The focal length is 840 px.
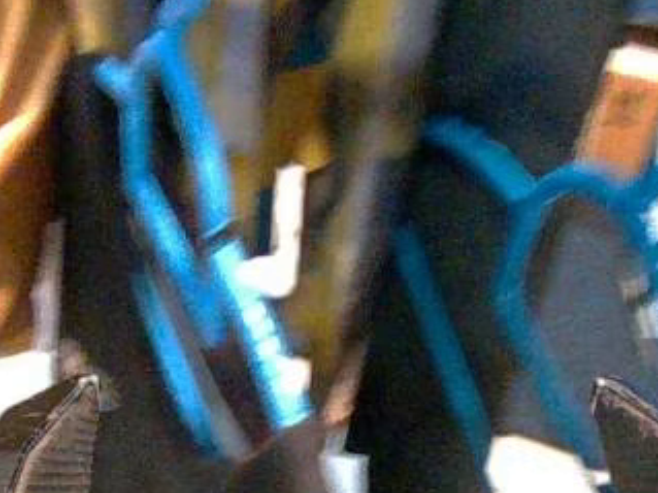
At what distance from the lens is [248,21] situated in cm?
24.7

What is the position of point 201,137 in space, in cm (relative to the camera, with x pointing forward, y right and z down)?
(17.9, -2.8, -2.3)

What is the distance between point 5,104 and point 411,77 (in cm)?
14.1

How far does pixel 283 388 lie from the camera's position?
0.506 feet

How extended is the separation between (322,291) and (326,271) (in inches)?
0.40

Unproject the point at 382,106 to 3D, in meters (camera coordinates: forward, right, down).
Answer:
(0.277, 0.017, -0.046)

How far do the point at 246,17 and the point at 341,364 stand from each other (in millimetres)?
155

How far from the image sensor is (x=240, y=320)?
0.166 meters

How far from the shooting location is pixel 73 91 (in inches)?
11.60

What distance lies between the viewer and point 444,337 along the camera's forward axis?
0.300 meters

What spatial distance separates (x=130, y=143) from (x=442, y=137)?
0.103m

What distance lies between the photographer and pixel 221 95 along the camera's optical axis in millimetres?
257

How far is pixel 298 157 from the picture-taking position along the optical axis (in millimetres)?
298

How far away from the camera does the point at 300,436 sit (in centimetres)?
15.2

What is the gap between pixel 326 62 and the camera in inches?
10.86

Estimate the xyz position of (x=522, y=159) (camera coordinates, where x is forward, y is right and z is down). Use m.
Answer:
(0.263, 0.059, -0.027)

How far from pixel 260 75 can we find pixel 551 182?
96 millimetres
